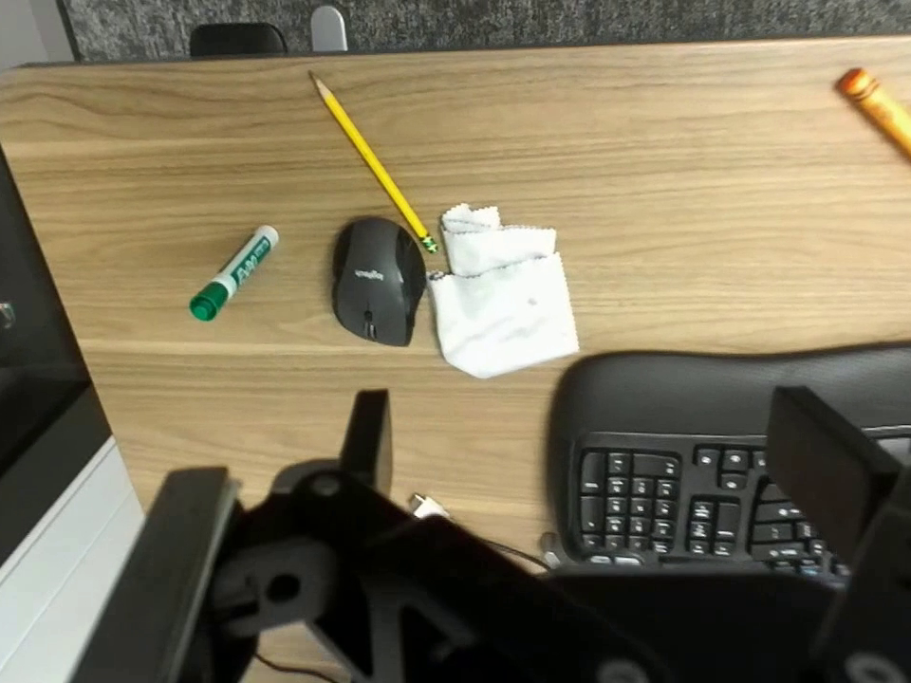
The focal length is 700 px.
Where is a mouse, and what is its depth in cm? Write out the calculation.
Position in the image: (370, 285)
Endpoints: (372, 341), (385, 218)
Size in pixels = √((385 - 372)² + (341 - 218)²) = 124 px
Real size ≈ 9.2 cm
Distance = focal length · real size / size in pixels = 700 · 9.2 / 124 = 51.9 cm
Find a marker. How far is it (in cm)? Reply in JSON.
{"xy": [234, 273], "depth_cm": 45.7}
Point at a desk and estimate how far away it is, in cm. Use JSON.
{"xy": [704, 210], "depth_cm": 46.9}
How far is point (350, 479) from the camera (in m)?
0.12
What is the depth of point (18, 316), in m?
1.32
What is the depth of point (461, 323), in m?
0.53
